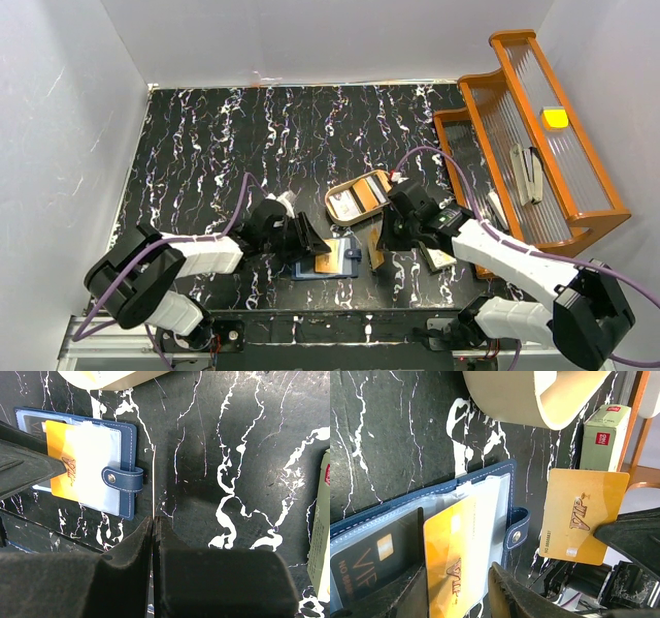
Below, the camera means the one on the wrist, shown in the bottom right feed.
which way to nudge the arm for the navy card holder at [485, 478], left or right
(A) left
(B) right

(B) right

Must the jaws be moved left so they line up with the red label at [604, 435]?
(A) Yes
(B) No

(B) No

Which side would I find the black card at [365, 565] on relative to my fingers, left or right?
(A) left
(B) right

(A) left

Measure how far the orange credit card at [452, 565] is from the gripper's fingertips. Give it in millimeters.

4 mm

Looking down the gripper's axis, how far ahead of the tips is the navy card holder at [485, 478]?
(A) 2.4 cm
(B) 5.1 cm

(B) 5.1 cm

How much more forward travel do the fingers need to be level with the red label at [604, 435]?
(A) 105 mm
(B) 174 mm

(B) 174 mm

